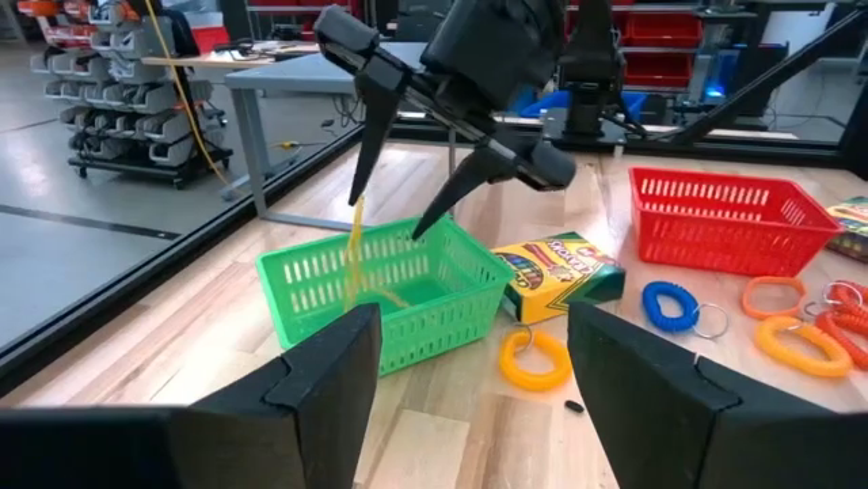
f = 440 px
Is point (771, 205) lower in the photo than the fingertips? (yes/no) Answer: no
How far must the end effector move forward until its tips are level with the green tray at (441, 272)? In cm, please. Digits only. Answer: 24.8
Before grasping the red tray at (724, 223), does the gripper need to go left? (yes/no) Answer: no
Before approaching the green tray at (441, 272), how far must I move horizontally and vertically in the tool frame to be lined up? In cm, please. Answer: 0.8 to the left and 9.1 down
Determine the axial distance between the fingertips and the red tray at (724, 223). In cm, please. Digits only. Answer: 25.1
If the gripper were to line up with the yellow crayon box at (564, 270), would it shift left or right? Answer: right
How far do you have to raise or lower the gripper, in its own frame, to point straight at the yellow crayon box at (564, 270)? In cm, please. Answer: 8.0 down
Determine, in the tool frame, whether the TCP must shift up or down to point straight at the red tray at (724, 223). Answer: down
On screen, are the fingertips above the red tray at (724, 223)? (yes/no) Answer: no
